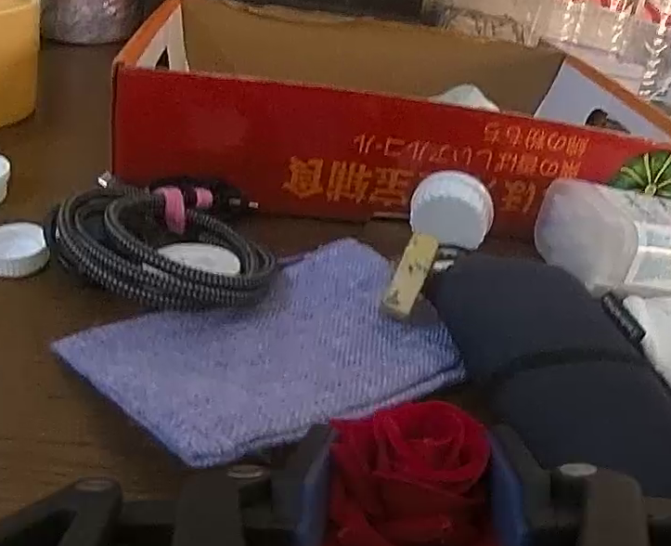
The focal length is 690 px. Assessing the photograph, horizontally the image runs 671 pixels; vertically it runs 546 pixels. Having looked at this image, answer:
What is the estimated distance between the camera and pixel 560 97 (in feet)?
1.791

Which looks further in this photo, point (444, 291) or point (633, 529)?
point (444, 291)

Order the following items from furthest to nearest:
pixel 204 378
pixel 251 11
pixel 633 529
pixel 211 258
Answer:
pixel 251 11 > pixel 211 258 > pixel 204 378 > pixel 633 529

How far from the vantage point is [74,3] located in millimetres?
596

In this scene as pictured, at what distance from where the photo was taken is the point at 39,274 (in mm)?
275

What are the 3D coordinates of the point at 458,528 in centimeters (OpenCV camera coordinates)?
(2.3, 4.9, 12.6)

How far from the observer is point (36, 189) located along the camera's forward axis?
342mm

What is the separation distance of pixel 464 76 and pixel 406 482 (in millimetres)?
482

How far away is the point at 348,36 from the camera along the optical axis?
1.730ft

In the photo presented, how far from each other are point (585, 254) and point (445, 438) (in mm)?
210

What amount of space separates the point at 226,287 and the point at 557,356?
0.121 meters

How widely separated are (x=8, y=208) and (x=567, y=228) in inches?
11.08

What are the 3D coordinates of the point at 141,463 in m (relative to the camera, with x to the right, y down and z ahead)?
(-0.060, 0.057, 0.200)

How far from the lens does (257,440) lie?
0.598ft

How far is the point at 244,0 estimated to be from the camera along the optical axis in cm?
60.7

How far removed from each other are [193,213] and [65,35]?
41.3 centimetres

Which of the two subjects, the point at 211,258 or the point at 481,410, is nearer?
the point at 481,410

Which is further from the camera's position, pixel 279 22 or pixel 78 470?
pixel 279 22

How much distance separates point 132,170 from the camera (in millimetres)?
330

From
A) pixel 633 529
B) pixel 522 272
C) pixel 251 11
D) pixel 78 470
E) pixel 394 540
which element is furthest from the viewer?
pixel 251 11

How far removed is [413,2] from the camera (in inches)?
24.27

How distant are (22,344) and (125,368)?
54mm

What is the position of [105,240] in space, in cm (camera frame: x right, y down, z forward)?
(-9.0, -1.2, 25.8)
